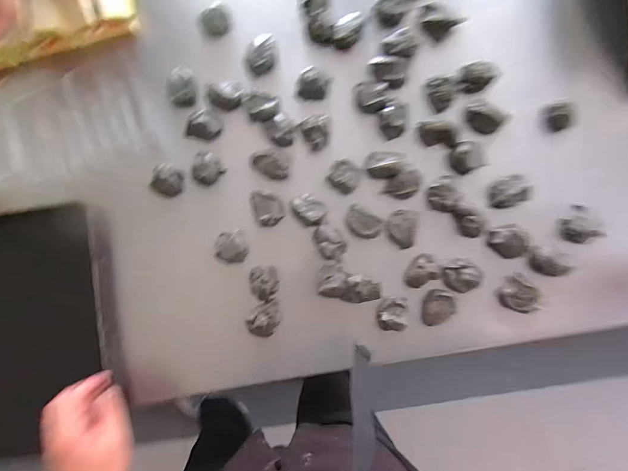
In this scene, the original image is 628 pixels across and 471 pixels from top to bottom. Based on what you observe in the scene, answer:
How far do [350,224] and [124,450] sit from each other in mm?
418

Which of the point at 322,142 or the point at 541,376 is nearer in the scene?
the point at 322,142

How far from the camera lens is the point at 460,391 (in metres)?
1.425

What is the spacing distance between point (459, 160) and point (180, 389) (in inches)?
22.05

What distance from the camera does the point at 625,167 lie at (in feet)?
2.120

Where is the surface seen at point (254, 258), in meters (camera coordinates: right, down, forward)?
(-0.095, 0.036, 0.591)

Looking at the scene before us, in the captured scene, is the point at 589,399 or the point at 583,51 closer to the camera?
the point at 583,51

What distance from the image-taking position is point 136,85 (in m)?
0.586

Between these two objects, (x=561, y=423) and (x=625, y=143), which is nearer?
(x=625, y=143)

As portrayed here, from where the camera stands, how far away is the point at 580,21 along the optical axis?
0.677 metres

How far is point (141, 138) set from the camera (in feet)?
1.995

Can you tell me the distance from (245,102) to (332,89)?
0.142m

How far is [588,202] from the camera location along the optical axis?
65.3 cm

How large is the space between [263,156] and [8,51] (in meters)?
0.461

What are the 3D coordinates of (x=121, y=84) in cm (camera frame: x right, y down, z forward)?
(-31.1, -24.3, 59.0)

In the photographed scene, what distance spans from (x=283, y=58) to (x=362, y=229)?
321 mm

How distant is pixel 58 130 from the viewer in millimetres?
586

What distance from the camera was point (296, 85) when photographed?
627mm

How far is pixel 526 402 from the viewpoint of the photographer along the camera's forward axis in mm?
1338

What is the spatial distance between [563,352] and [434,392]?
1.429ft

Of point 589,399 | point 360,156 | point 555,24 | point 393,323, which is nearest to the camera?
point 393,323

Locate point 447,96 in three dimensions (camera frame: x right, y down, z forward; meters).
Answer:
(0.206, -0.218, 0.617)

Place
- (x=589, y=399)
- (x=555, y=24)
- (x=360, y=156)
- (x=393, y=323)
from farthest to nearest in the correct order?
(x=589, y=399) > (x=555, y=24) > (x=360, y=156) > (x=393, y=323)
